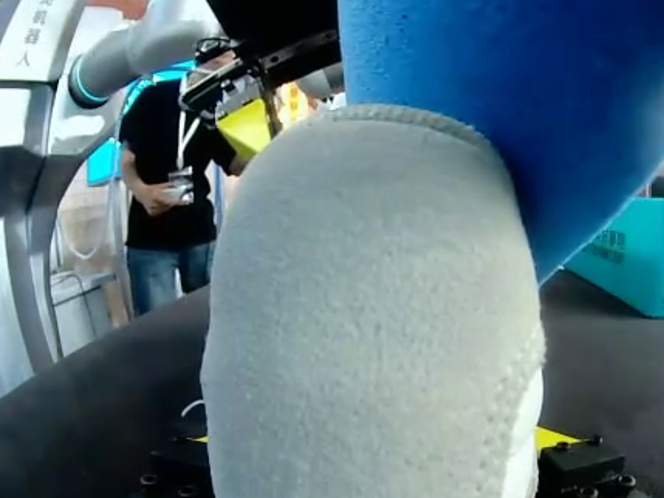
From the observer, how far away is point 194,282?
106.3 centimetres

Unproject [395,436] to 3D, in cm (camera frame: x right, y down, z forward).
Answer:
(0.7, 2.3, 3.5)

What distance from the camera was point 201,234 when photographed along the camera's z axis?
1.05 m

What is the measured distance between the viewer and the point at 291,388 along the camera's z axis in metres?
0.04

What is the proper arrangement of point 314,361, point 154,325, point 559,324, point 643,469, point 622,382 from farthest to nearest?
point 154,325 → point 559,324 → point 622,382 → point 643,469 → point 314,361

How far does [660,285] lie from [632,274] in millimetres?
53

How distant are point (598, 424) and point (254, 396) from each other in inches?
7.24

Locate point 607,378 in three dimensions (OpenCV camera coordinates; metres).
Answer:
(0.189, 0.083, 0.152)

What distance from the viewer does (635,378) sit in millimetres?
141

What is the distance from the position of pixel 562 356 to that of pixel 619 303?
0.20 m

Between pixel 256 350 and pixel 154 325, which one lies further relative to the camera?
pixel 154 325

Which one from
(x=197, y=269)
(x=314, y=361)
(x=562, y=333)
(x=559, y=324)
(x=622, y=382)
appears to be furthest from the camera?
(x=197, y=269)

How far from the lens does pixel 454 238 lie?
0.137 feet

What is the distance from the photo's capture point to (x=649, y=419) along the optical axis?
0.10 m

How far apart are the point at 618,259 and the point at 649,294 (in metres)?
0.09

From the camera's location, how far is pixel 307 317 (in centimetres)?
4.3

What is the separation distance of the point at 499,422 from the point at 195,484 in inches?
2.74

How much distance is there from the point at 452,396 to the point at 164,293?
111.3 cm

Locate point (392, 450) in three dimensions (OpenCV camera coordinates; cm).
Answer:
(0.7, 2.5, 3.4)

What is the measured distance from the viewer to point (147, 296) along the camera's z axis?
3.158 feet

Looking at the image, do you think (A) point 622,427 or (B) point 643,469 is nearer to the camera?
(B) point 643,469

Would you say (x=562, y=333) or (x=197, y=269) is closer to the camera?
(x=562, y=333)

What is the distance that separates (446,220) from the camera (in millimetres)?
42
